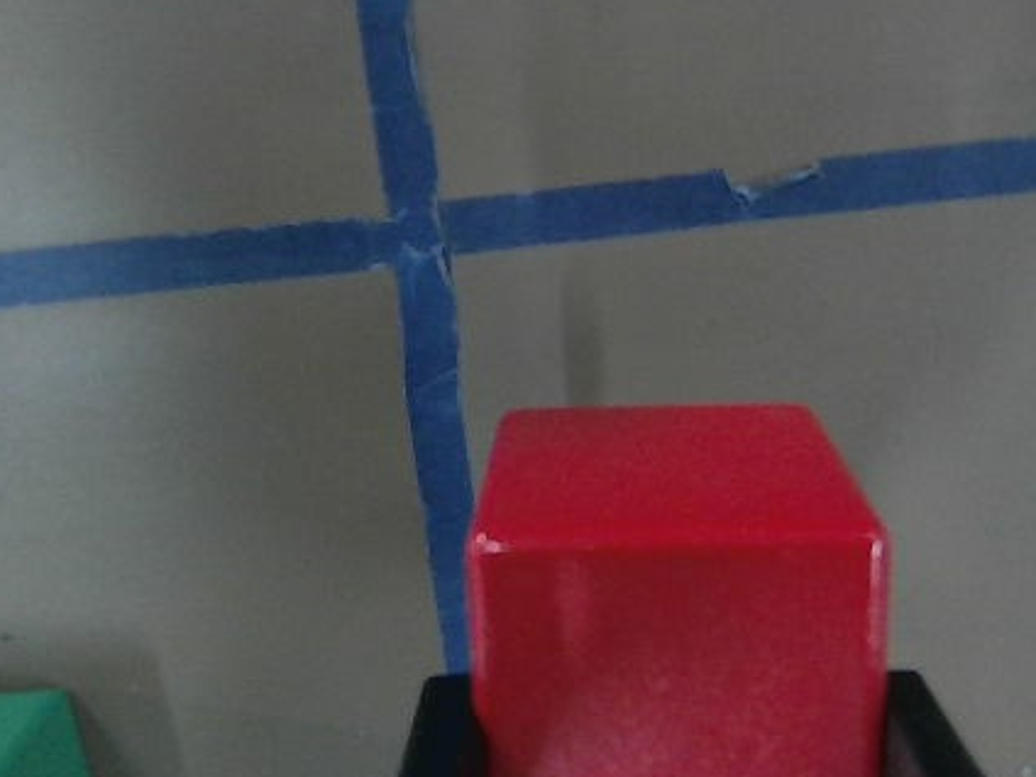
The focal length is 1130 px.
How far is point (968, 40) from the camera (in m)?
0.193
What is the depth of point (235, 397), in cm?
20.7
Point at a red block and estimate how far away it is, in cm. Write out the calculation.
Position in the image: (680, 563)
Edges: (476, 648), (884, 642)
Apparent size = √((884 − 476)² + (648 − 642)²) = 408 px
True size ≈ 5.0 cm
Distance = focal length × true size / apparent size = 1130 × 5.0 / 408 = 13.8 cm
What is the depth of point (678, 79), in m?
0.193
